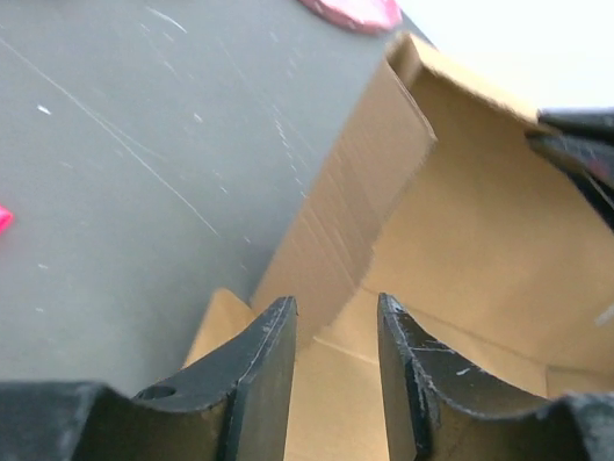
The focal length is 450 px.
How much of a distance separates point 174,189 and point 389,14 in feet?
1.606

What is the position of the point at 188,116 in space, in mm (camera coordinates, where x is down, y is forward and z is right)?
(-96, 394, -100)

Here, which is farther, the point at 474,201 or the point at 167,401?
the point at 474,201

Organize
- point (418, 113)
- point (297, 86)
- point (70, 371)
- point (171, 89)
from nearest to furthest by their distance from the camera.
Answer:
1. point (418, 113)
2. point (70, 371)
3. point (171, 89)
4. point (297, 86)

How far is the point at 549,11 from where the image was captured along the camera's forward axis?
0.631 m

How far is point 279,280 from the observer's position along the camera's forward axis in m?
0.279

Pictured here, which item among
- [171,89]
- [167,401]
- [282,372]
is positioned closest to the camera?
[167,401]

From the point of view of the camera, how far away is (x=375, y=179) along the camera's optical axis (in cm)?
20.1

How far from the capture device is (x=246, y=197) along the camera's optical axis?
36.9 centimetres

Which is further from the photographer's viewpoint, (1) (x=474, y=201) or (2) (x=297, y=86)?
(2) (x=297, y=86)

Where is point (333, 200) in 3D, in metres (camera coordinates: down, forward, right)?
(-0.015, 0.230, 0.014)

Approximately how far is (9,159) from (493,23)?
677mm

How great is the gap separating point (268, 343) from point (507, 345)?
33.8cm

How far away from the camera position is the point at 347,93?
1.721 ft

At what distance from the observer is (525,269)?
326 millimetres

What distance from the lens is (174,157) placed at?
361mm

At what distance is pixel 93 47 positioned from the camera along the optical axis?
393 mm

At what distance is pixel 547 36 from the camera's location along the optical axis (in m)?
0.641

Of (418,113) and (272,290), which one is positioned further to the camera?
(272,290)

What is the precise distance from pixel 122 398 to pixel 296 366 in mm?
268

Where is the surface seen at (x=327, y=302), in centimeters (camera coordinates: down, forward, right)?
(3.8, 23.5, 1.1)

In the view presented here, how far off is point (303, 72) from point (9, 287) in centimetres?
36.4

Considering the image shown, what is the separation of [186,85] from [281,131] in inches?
3.67
